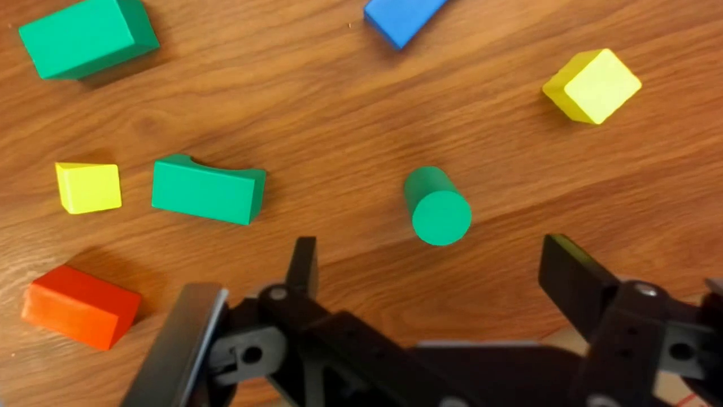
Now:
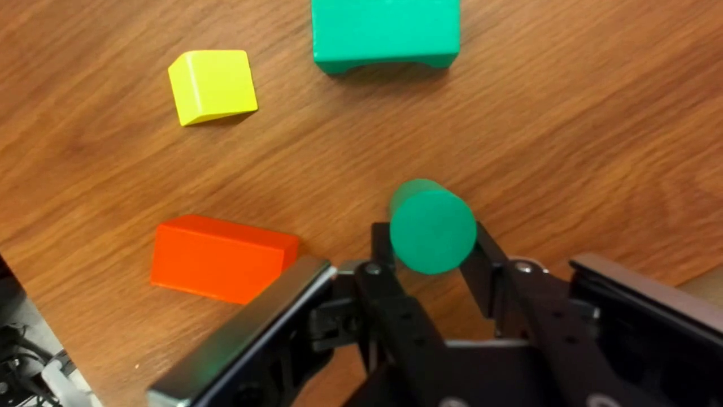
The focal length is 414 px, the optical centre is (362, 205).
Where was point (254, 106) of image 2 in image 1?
[118, 205]
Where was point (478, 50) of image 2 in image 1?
[280, 206]
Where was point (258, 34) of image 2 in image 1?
[127, 156]
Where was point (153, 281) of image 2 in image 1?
[23, 318]
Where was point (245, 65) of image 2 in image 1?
[114, 176]
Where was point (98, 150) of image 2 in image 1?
out of view
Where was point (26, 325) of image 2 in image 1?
out of view
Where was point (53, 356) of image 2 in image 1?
out of view
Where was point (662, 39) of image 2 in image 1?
[395, 228]
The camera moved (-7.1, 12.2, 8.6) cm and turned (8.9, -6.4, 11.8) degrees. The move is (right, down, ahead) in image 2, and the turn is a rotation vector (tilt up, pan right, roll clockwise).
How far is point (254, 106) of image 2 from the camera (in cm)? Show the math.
Same point in image 1: (118, 205)
Lens distortion: small
With the camera's turn undone = (118, 205) rotated by (-8.9, 6.4, -11.8) degrees = (184, 311)
Parallax in y = 311 − 106 = 205 px
Pixels from centre = 311 − 205 = 106 px
Depth = (focal length × move down − pixels from centre × move ahead) ÷ parallax = (414 × 12.2 − 106 × 8.6) ÷ 205 = (5050.8 − 911.6) ÷ 205 = 4139.2 ÷ 205 = 20.2 cm
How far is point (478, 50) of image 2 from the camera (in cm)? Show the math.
Same point in image 1: (280, 206)
Lens distortion: small
With the camera's turn undone = (280, 206) rotated by (-8.9, 6.4, -11.8) degrees = (335, 282)
Parallax in y = 282 − 50 = 232 px
Pixels from centre = 282 − 205 = 77 px
Depth = (focal length × move down − pixels from centre × move ahead) ÷ parallax = (414 × 12.2 − 77 × 8.6) ÷ 232 = (5050.8 − 662.2) ÷ 232 = 4388.6 ÷ 232 = 18.9 cm
